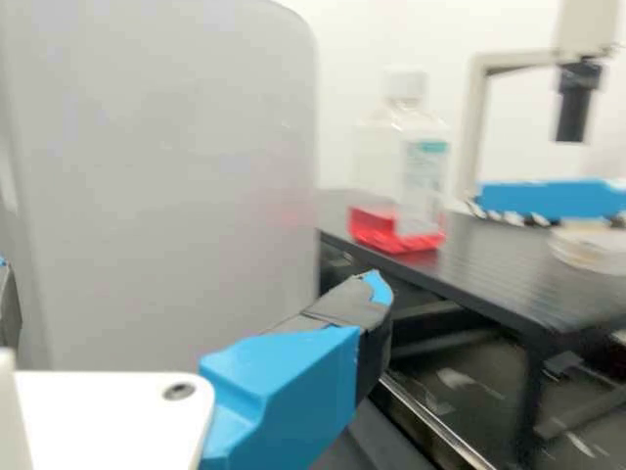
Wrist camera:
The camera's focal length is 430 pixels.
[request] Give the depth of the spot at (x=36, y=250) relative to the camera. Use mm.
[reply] 291
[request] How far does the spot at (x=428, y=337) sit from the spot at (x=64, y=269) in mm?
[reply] 385
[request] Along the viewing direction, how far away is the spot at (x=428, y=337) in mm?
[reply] 514
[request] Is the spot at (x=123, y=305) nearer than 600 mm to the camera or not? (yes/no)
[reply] Yes.
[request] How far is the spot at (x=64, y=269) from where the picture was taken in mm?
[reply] 302
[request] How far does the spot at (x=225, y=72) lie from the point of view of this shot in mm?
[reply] 321
